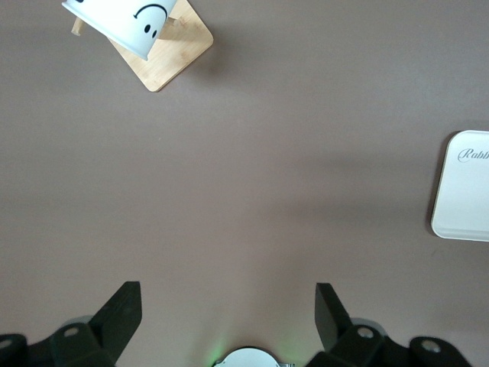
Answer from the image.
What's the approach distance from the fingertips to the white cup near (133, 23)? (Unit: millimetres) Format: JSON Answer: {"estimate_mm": 156}
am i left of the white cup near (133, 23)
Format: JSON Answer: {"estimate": false}
